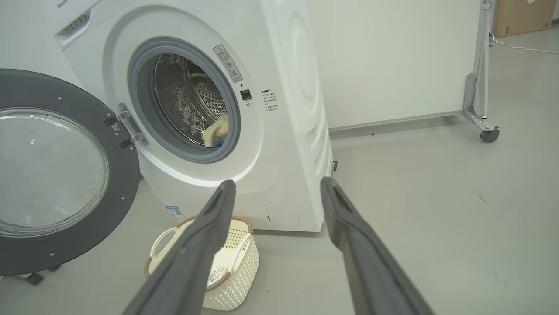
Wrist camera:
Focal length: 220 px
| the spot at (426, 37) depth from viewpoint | 34.2 inches |
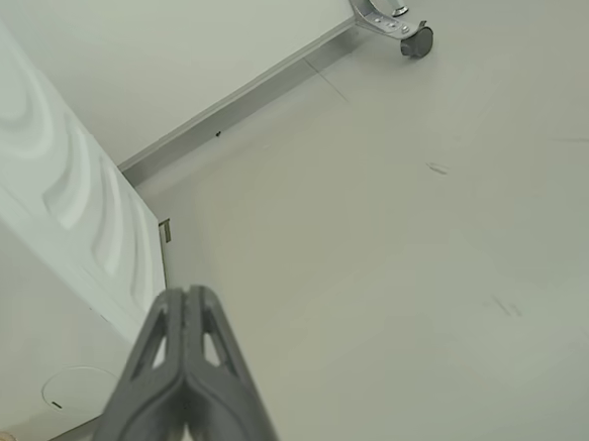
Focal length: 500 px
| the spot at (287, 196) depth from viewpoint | 38.4 inches |
